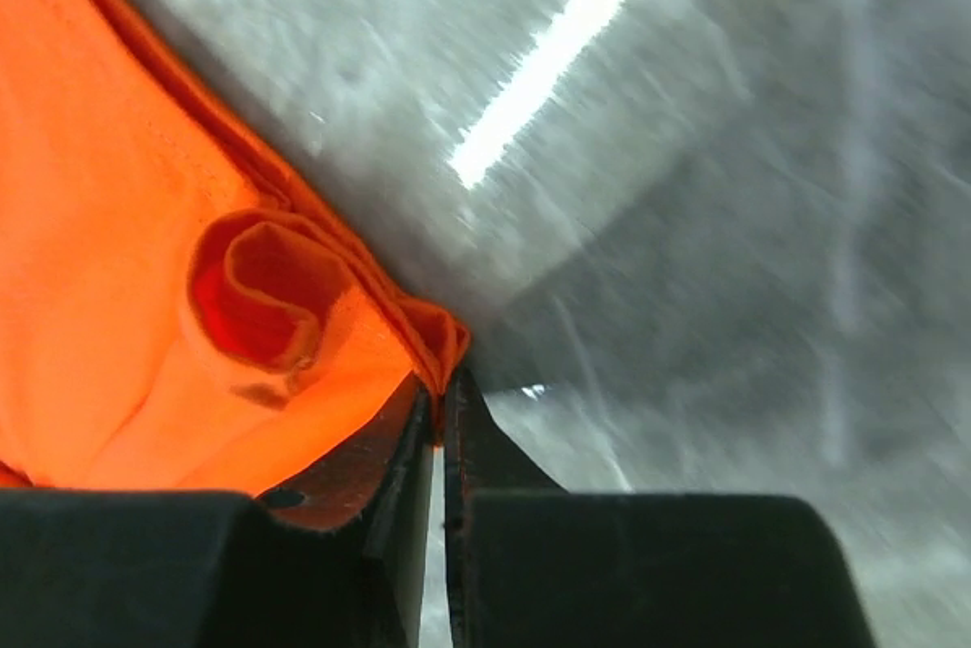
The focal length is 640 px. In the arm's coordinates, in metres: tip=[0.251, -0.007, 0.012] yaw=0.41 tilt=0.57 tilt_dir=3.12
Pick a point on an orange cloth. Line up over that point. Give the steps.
Orange cloth: at (161, 317)
Going straight down, the gripper lands at: (450, 371)
Gap right in the image: about -0.088 m
Gap up in the image: about -0.009 m (measured in the arm's xy plane; from this camera angle, the point appears above the landing spot)
Image right, in the arm's axes = (cos(yaw), sin(yaw)) = (cos(0.41), sin(0.41)) = (0.917, 0.399)
Image up, in the arm's axes = (-sin(yaw), cos(yaw)) = (-0.399, 0.917)
Move = gap right * image right + gap up * image up = -0.088 * (0.917, 0.399) + (-0.009) * (-0.399, 0.917) = (-0.077, -0.043) m
New position = tip + move = (0.251, -0.007) + (-0.077, -0.043) = (0.174, -0.050) m
Length of the move = sqrt((-0.077)^2 + (-0.043)^2) = 0.088 m
Lined up to begin with (within 0.02 m)? 0.088 >= 0.02, so no
